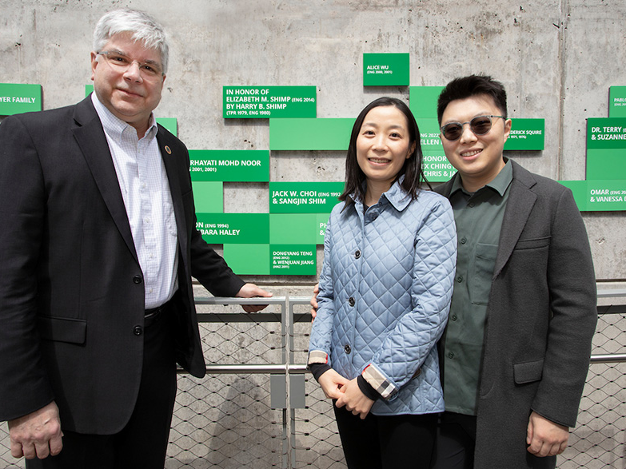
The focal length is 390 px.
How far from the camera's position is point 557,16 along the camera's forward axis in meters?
2.97

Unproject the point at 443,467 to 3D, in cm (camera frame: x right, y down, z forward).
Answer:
(43, 78, 128)

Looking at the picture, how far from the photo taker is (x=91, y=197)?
3.89ft

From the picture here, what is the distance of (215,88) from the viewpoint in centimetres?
303

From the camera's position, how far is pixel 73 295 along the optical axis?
1.18 m

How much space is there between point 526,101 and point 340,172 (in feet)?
5.14

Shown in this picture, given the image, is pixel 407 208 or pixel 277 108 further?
pixel 277 108

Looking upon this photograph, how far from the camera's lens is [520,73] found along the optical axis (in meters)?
3.02

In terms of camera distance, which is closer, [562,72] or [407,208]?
[407,208]

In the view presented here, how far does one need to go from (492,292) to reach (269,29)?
2659 mm

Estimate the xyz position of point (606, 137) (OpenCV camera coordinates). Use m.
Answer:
(2.30, -0.76, 3.01)

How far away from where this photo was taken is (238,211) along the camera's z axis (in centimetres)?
309

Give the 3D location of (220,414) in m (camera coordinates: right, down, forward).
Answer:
(-0.75, 1.45, 3.12)

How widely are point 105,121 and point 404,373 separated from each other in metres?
1.25

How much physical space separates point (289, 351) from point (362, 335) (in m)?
0.71

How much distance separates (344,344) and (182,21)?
286cm

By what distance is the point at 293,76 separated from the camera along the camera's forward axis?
300cm

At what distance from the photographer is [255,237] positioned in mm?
3086

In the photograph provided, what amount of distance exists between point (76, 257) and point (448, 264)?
1.13 metres

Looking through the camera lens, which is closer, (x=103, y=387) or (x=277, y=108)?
(x=103, y=387)

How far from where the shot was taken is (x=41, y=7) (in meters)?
2.96
